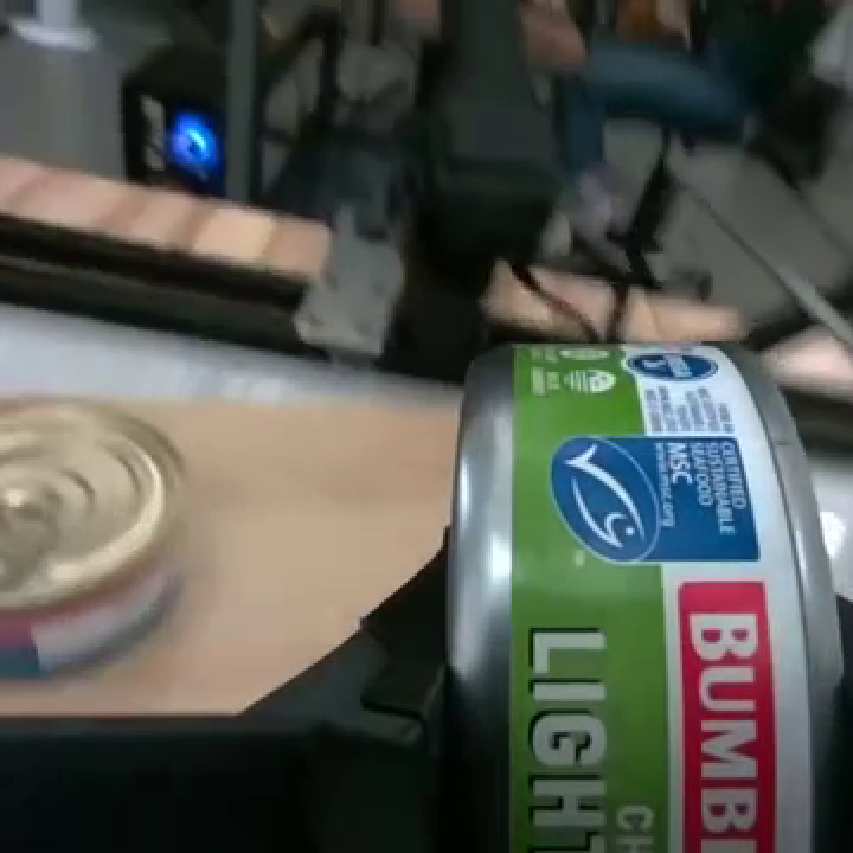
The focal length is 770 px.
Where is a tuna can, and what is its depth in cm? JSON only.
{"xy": [15, 512], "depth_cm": 21.3}
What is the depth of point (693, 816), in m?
0.062
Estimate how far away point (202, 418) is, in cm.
33.4
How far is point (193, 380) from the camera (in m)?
0.431
